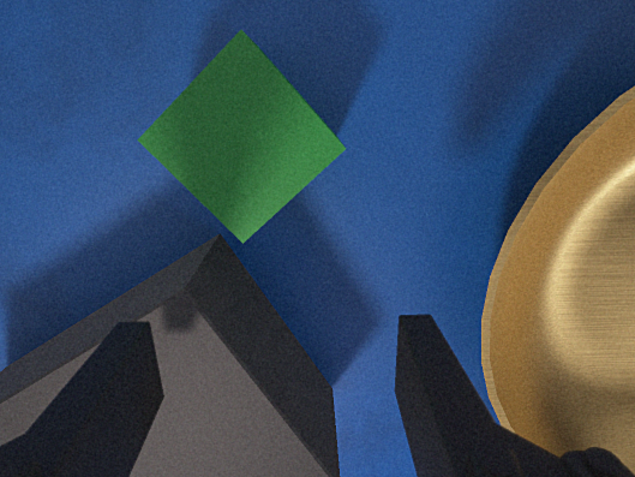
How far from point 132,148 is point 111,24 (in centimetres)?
4.1

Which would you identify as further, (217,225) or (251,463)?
(217,225)

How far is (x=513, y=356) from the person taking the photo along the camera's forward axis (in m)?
0.17

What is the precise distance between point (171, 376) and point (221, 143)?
0.07 m

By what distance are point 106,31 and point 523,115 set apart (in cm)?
14.8

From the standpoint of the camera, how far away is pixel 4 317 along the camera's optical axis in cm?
18.0

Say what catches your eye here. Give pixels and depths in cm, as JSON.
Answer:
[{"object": "cube", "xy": [241, 138], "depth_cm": 12.0}, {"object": "box", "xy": [213, 417], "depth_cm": 13.3}]

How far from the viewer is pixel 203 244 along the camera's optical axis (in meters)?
0.17

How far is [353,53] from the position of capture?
5.97 inches

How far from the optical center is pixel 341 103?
15.7 cm

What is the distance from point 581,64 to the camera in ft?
0.51

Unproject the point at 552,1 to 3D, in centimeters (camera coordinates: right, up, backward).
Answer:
(7.8, 7.9, -14.8)

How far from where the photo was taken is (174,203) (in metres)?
0.17

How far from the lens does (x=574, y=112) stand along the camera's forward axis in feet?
0.52

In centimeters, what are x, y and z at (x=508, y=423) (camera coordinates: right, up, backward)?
(7.0, -6.8, -16.0)

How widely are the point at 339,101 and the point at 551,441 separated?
0.511 feet
